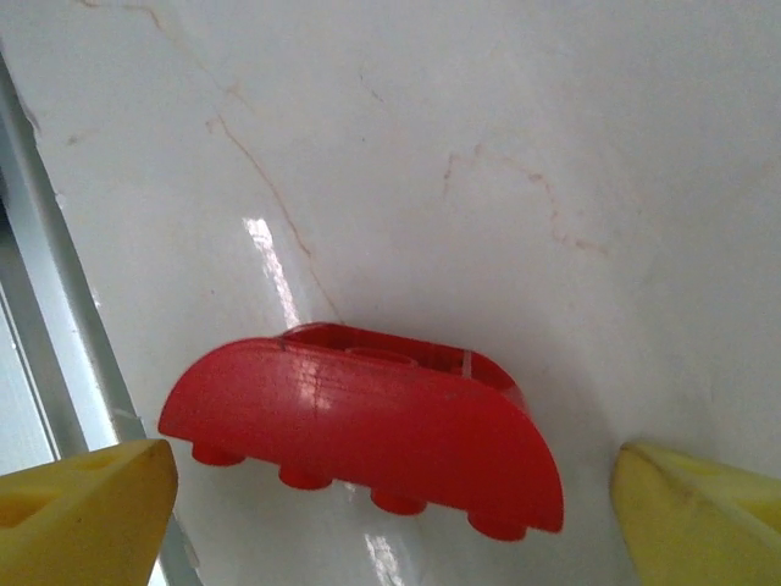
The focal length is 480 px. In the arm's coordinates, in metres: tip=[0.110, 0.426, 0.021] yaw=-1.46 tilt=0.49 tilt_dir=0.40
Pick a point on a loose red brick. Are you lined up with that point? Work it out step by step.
Loose red brick: at (366, 427)
Where the gripper would land: (395, 464)
Gap right in the picture: about 0.000 m
Gap up in the picture: about 0.014 m
Picture right, in the arm's axes = (cos(yaw), sin(yaw)) = (cos(-1.46), sin(-1.46)) = (0.111, -0.994)
Picture up, in the arm's axes = (-sin(yaw), cos(yaw)) = (0.994, 0.111)
Move = gap right * picture right + gap up * picture up = 0.000 * (0.111, -0.994) + 0.014 * (0.994, 0.111) = (0.014, 0.002) m
Goal = tip + move = (0.110, 0.426) + (0.014, 0.002) = (0.124, 0.428) m
Distance to move = sqrt(0.014^2 + 0.002^2) = 0.014 m
Lined up (within 0.02 m)? 0.014 < 0.02, so yes
